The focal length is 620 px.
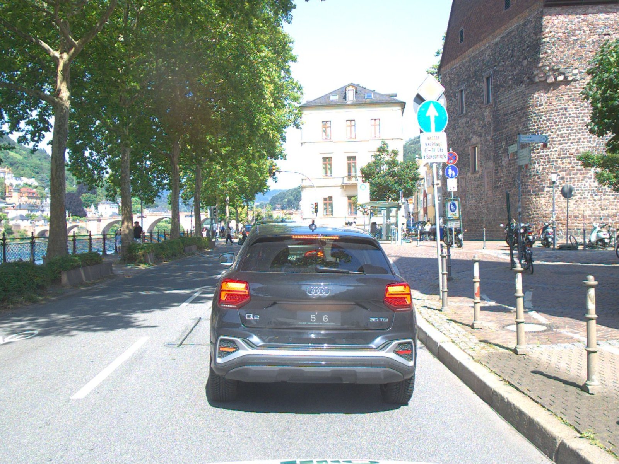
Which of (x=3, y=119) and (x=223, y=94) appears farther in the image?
(x=223, y=94)

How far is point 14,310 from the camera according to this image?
484 inches

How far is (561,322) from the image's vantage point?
8.20 m

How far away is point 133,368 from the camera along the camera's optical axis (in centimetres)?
654

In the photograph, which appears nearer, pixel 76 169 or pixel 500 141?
pixel 76 169

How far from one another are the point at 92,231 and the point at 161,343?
26.0 meters

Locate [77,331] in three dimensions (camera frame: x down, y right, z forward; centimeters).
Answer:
(143, -350, 938)

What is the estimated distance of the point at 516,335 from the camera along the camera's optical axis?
7.06m

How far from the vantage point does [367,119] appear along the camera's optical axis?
6861cm

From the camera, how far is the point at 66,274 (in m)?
16.6

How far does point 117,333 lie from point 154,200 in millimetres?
40937

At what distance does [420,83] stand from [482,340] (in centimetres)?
726

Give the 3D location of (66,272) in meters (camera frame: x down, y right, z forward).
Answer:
(1.03, -6.50, 16.60)

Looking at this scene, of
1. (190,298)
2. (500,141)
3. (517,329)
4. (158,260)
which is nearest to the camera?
(517,329)

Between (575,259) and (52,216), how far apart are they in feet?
55.9

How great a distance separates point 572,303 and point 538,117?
3304cm

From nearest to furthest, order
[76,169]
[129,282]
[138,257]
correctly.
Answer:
[129,282]
[138,257]
[76,169]

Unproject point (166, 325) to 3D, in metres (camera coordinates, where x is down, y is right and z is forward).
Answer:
(1.33, -2.14, 9.27)

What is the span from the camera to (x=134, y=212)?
27.3 meters

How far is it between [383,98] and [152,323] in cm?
6197

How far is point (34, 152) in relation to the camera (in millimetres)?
29669

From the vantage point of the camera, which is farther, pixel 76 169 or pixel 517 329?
pixel 76 169

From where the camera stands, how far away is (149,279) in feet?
63.3
